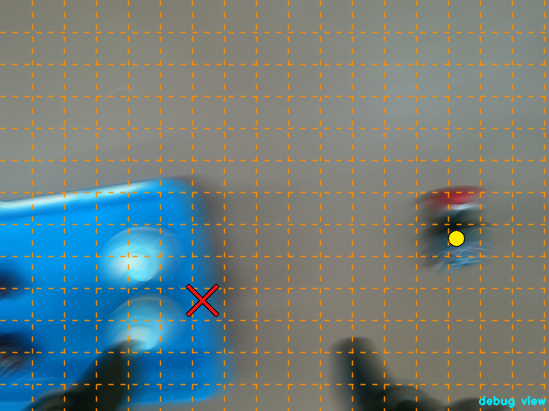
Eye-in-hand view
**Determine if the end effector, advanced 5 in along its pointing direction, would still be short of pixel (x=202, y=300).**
Yes.

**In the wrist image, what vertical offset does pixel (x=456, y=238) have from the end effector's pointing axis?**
0.7 in up.

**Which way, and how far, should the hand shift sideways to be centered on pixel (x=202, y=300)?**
2.0 in left.

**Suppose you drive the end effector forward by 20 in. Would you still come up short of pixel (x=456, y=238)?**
No.

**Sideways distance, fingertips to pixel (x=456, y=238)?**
8.2 in right.

